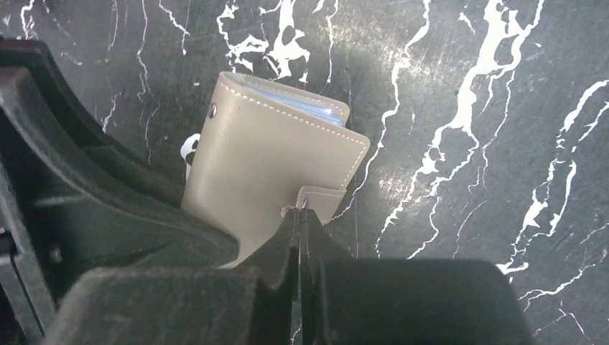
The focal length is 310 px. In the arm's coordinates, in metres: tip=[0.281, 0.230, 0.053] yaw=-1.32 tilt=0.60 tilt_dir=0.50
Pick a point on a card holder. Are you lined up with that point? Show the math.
Card holder: at (280, 154)
Going straight down, the gripper lands at: (311, 189)
Gap right in the picture: about -0.011 m
Gap up in the picture: about 0.029 m
Picture right, in the arm's axes = (cos(yaw), sin(yaw)) = (cos(-1.32), sin(-1.32)) = (0.248, -0.969)
Picture up, in the arm's axes = (-sin(yaw), cos(yaw)) = (0.969, 0.248)
Move = gap right * picture right + gap up * picture up = -0.011 * (0.248, -0.969) + 0.029 * (0.969, 0.248) = (0.025, 0.018) m
Target = tip + move = (0.281, 0.230) + (0.025, 0.018) = (0.306, 0.248) m
Length of the move = sqrt(0.025^2 + 0.018^2) = 0.031 m
Lined up (within 0.02 m)? 0.031 >= 0.02, so no
